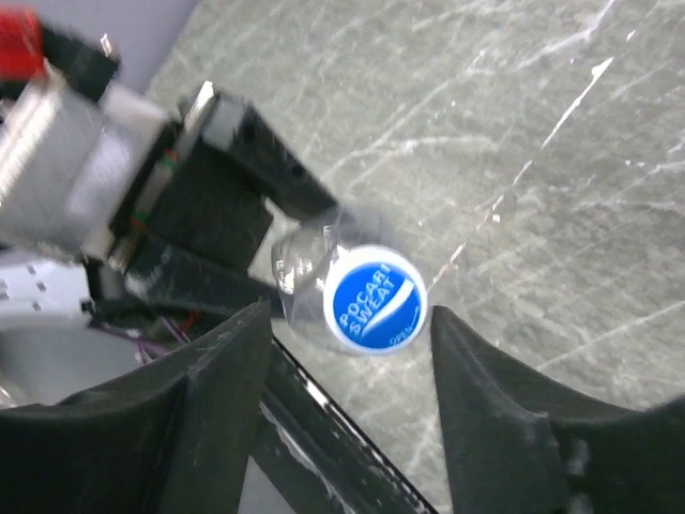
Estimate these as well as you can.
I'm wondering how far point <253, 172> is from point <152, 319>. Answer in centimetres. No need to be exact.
37 cm
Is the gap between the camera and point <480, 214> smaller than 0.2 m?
no
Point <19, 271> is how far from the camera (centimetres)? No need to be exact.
43 cm
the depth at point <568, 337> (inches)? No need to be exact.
16 in
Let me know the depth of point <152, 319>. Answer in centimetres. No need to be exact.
51 cm
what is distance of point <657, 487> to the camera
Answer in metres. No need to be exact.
0.04 m
